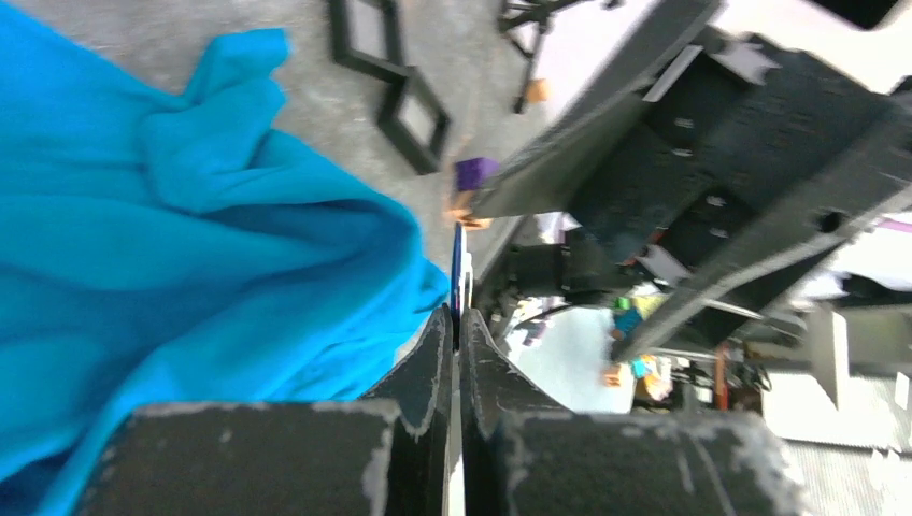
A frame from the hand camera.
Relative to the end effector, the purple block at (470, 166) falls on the right.
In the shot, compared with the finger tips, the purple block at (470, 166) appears higher.
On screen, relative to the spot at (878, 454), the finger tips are higher.
